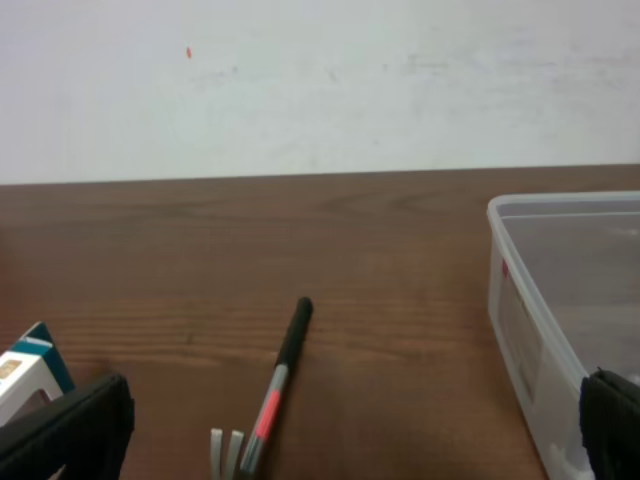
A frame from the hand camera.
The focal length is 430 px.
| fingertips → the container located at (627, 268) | 32.9 cm |
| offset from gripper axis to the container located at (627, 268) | 21.0 cm to the right, then 10.1 cm down |
